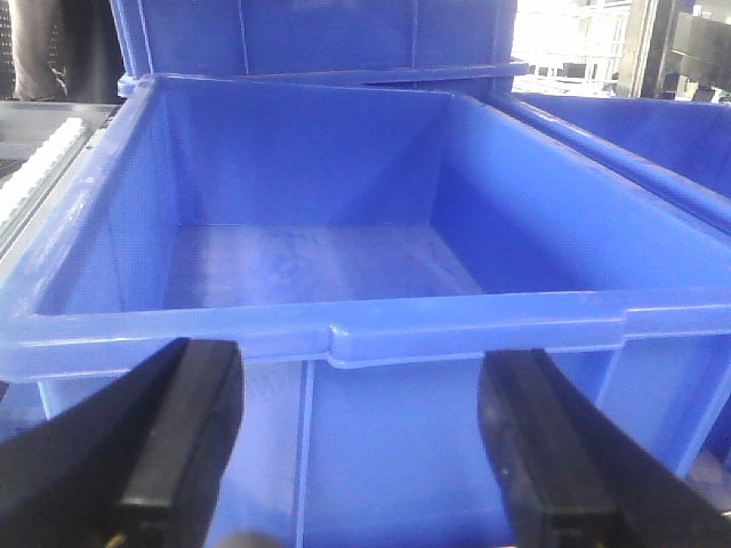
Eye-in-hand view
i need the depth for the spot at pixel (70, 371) 18.9 centimeters
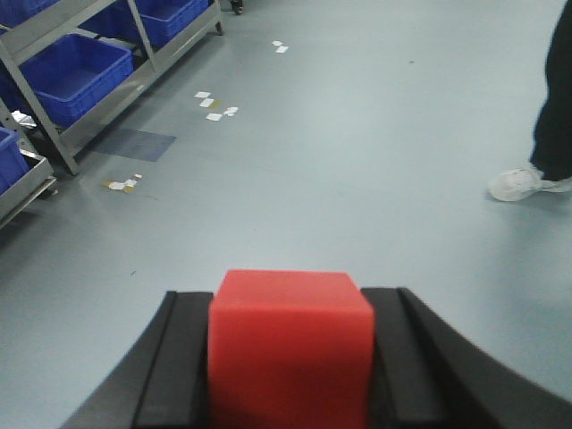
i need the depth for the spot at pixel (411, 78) 200.5 centimeters
